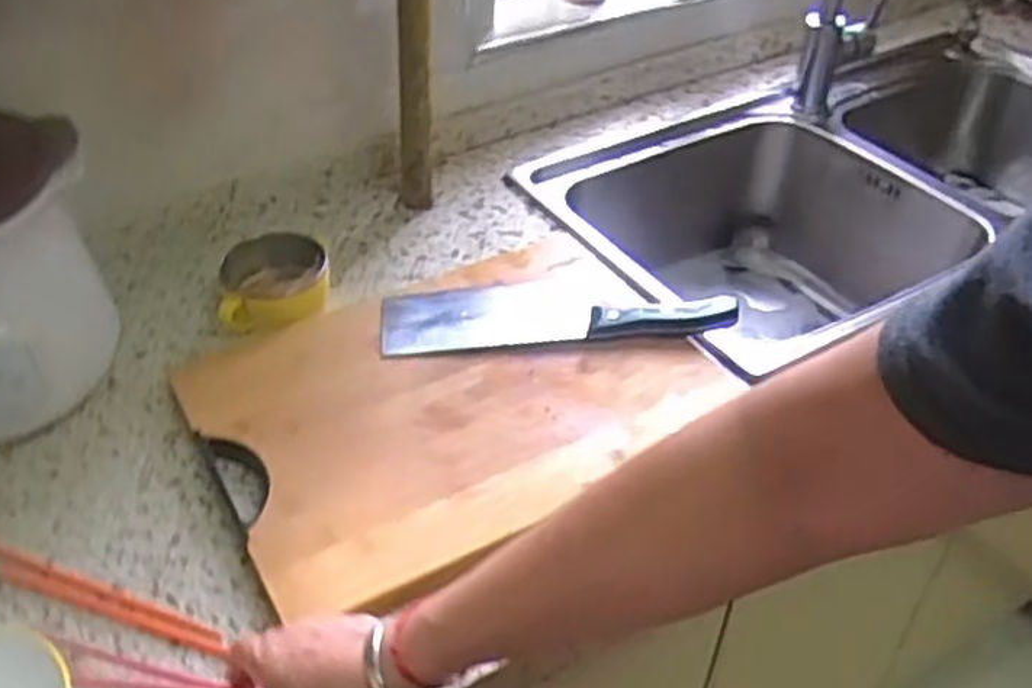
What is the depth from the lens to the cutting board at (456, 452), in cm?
74.7
